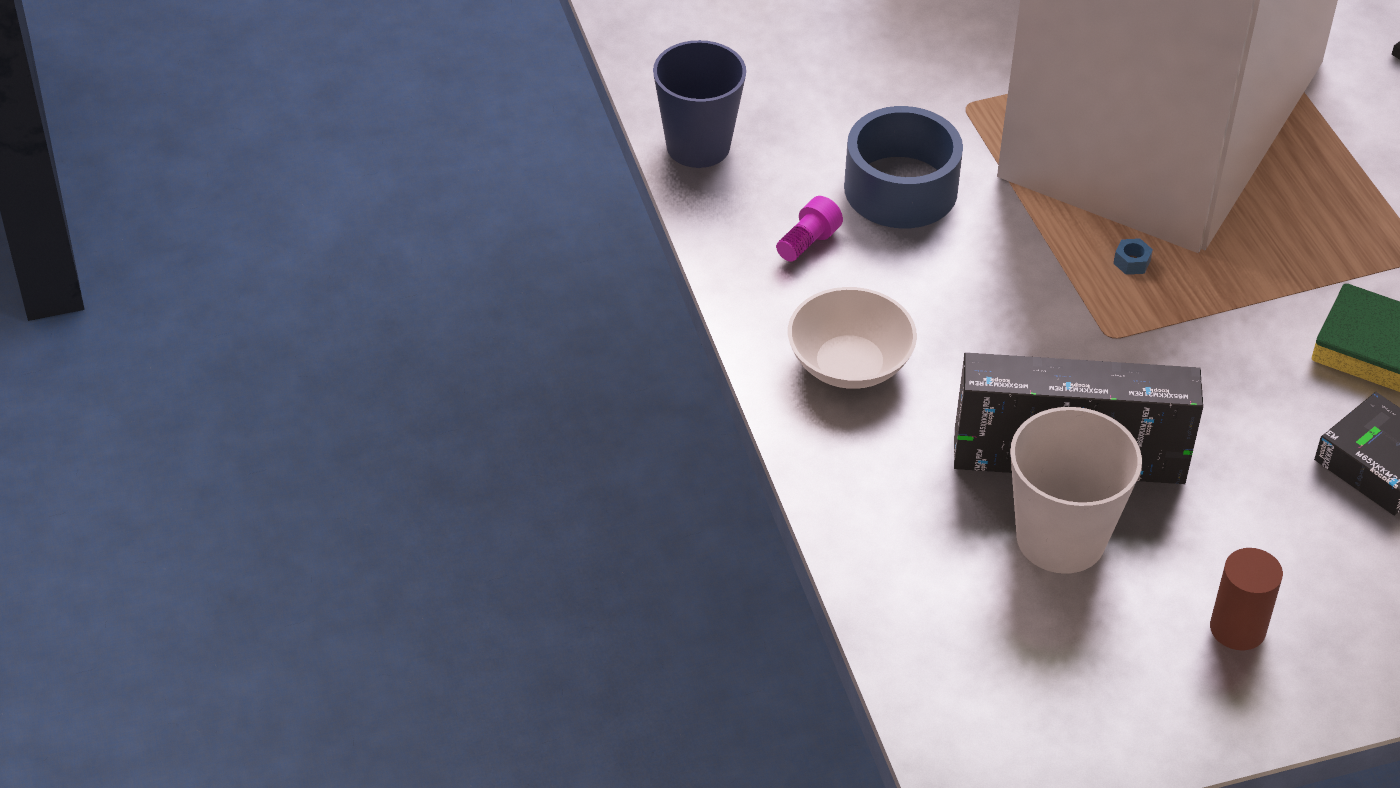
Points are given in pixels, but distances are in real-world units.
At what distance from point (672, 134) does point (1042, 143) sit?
0.963 feet

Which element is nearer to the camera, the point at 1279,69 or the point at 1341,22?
the point at 1279,69

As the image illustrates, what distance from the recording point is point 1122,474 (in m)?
1.822

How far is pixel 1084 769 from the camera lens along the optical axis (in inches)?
68.12

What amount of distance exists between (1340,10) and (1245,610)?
71.3cm

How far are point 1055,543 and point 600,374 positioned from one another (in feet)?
4.003

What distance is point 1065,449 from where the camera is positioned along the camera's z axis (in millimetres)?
1846

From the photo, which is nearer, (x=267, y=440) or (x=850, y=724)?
(x=850, y=724)

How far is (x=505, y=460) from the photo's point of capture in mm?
2881

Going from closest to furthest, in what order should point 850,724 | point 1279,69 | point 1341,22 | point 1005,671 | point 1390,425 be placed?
point 1005,671
point 1390,425
point 1279,69
point 1341,22
point 850,724

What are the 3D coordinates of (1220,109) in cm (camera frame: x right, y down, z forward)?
(38.7, -21.2, 195.1)

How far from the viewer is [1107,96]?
199.9 cm

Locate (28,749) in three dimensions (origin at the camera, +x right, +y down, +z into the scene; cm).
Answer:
(-67.0, 35.5, 261.7)

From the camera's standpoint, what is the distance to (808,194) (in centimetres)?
209.8

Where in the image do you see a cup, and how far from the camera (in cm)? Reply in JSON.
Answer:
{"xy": [1072, 472], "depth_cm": 185.9}

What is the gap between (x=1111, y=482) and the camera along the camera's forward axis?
6.033ft

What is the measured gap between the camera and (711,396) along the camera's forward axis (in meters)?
2.950

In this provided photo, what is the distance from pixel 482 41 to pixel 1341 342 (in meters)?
1.641

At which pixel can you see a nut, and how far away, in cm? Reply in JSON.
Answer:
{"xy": [1133, 250], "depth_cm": 205.1}
